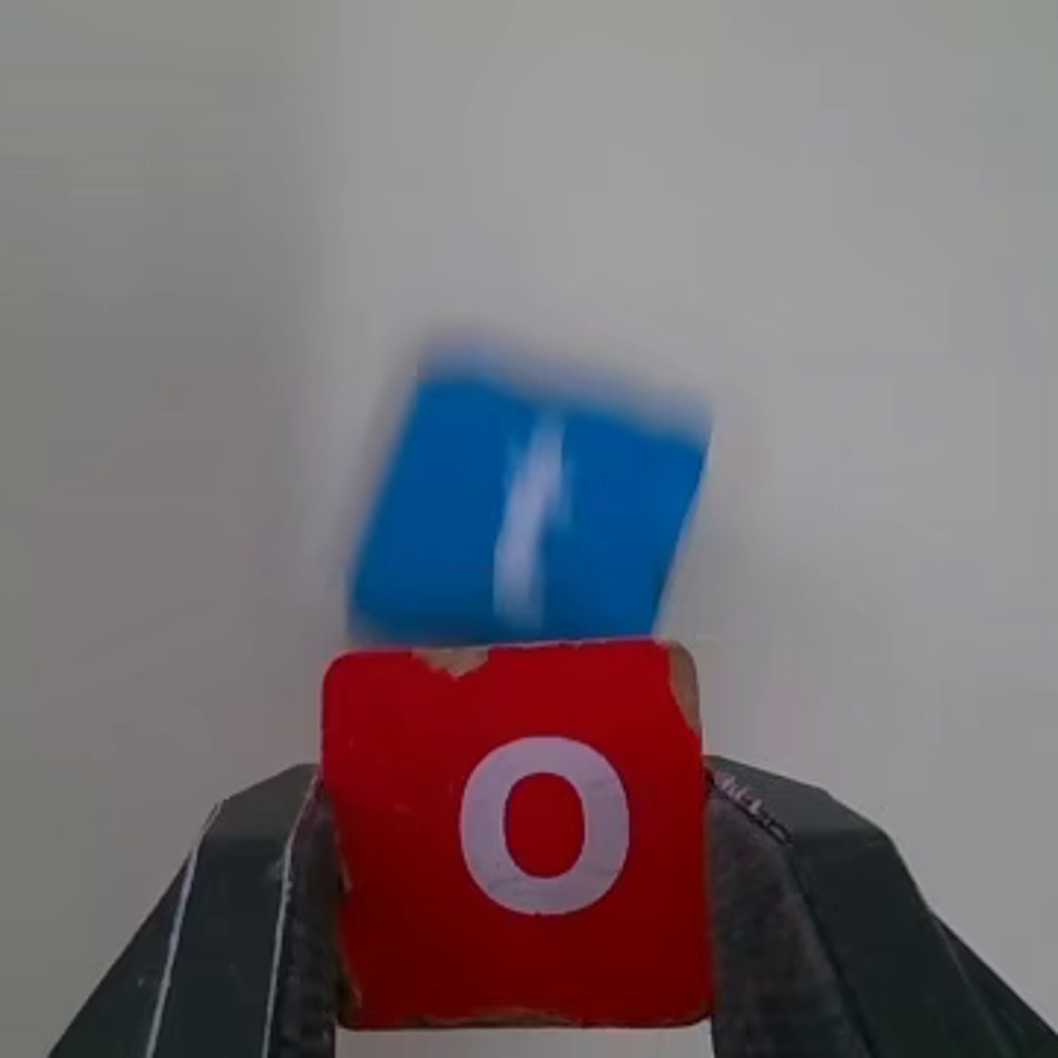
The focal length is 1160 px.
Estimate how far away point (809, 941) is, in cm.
6.8
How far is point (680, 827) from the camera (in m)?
0.094
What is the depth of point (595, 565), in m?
0.115
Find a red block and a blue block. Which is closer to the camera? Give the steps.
Red block: at (518, 786), depth ~ 9.4 cm
Blue block: at (530, 512), depth ~ 11.5 cm
Comparison: 9.4 < 11.5
Closer: red block
